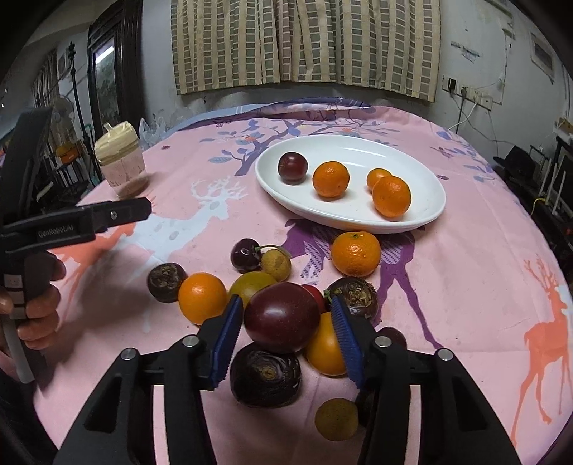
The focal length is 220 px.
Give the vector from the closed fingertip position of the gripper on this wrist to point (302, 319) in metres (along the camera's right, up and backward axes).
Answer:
(0.006, -0.001, 0.023)

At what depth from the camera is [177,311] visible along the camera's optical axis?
6.37 inches

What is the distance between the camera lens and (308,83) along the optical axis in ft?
3.012

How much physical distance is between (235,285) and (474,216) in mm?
332

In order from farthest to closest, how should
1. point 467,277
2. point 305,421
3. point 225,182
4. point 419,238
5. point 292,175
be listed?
point 225,182
point 292,175
point 419,238
point 467,277
point 305,421

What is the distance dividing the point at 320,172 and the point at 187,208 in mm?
174

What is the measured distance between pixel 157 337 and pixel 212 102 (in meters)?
1.386

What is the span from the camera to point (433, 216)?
0.189 metres

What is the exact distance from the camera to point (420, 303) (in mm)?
160

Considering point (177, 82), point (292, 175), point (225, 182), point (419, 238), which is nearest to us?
point (419, 238)

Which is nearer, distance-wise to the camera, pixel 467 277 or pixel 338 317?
pixel 338 317

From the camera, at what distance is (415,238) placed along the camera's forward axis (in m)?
0.215

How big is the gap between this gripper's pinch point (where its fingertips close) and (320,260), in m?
0.078

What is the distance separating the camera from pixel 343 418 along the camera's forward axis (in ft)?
0.290

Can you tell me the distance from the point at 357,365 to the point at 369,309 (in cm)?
7.9

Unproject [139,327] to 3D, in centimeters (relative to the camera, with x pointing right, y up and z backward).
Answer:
(-12.6, -7.2, -14.7)

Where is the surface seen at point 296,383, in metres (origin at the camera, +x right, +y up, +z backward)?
(0.005, -0.082, -0.110)

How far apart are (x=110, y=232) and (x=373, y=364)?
0.337 meters

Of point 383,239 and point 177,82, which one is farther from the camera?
point 177,82

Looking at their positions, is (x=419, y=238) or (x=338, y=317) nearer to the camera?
(x=338, y=317)

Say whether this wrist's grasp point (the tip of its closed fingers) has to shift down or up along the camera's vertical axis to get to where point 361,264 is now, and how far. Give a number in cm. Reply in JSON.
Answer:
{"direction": "up", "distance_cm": 2.0}

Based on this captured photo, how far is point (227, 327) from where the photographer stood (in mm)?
89

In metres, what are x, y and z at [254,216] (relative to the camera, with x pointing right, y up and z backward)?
(-0.038, 0.031, -0.245)

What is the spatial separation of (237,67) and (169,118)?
1.700 ft

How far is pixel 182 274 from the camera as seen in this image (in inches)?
6.92

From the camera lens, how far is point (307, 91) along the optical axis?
3.127ft

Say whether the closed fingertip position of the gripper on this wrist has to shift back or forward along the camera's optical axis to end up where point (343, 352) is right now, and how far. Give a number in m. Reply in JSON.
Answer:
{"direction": "back", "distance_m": 0.042}
